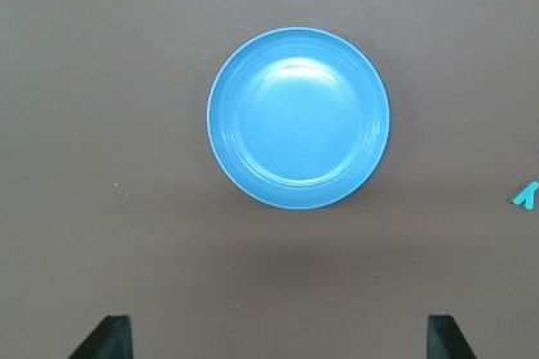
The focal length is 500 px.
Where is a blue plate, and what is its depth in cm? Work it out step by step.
Position in the image: (299, 106)
Endpoints: (207, 118), (388, 118)
Size in pixels = 388 - 207 = 181 px
Actual size ~ 19.6 cm
Depth = focal length * actual size / size in pixels = 500 * 19.6 / 181 = 54.1 cm
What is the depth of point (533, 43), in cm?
55.0
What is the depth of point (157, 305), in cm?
59.2
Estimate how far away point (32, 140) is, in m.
0.57
